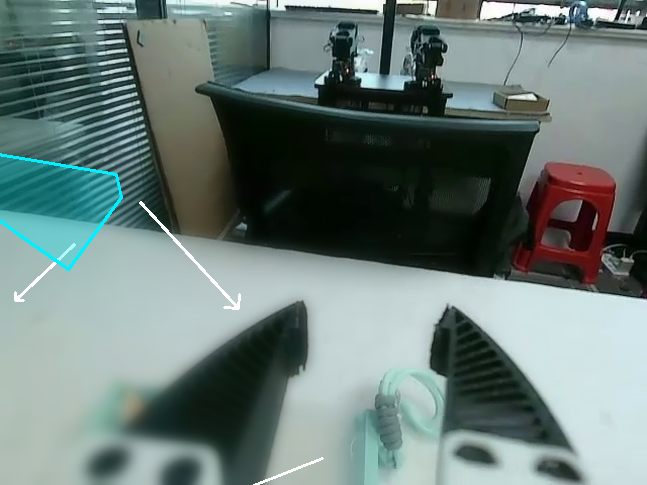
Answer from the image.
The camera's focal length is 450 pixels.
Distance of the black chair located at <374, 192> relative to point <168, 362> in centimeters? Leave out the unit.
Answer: 38.2
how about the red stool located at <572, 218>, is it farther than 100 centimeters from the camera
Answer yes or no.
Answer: yes
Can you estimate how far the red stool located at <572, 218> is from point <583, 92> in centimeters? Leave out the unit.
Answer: 54.7
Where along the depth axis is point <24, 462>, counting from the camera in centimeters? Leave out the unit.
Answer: 32.7
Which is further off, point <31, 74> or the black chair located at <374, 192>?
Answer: point <31, 74>
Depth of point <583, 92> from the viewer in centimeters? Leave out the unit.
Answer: 183.2
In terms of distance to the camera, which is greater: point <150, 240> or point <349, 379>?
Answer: point <150, 240>
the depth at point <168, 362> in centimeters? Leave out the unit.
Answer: 42.0
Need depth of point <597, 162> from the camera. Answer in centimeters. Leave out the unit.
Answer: 194.9
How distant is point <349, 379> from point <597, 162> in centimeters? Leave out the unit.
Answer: 195.6
